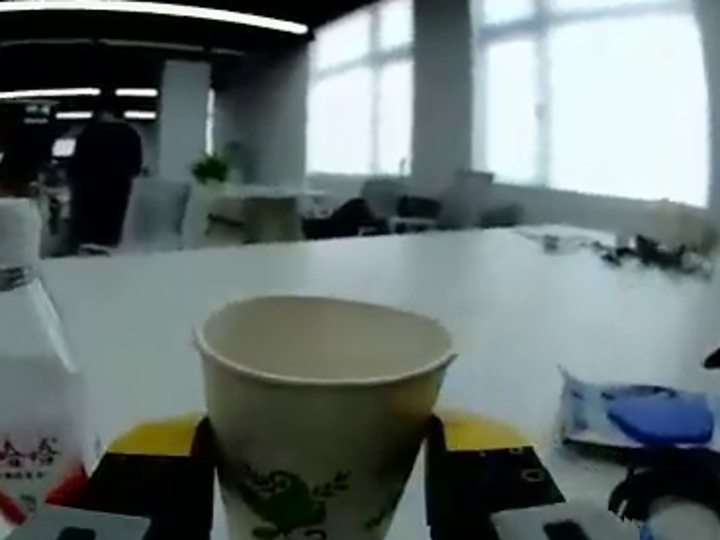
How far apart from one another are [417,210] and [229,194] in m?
1.532

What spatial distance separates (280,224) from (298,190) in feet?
1.043

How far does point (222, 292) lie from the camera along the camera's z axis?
61.6 centimetres

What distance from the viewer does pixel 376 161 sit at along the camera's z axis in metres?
3.832

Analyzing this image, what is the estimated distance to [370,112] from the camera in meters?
3.786

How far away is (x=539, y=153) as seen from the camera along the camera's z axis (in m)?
2.544

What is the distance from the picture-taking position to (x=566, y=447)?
272mm

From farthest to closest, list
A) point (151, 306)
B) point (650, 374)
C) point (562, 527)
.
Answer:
point (151, 306)
point (650, 374)
point (562, 527)

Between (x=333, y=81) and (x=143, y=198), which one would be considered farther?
(x=333, y=81)

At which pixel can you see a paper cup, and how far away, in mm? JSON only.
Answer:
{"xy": [321, 435], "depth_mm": 83}

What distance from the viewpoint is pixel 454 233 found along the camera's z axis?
1406 millimetres

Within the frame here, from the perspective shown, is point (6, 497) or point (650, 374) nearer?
point (6, 497)

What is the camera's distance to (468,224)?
2313 millimetres

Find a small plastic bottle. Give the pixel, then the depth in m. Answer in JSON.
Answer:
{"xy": [10, 386], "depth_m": 0.088}

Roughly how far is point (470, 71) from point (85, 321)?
310.8 cm

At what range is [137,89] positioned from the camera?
4735 mm

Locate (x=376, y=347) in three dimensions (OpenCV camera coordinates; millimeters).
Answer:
(6, 25, 133)

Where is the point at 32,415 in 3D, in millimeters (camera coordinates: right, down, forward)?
(-97, 47, 92)

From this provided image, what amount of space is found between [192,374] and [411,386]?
32.5cm

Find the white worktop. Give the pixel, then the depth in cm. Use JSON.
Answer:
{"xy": [460, 298], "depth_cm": 66.0}
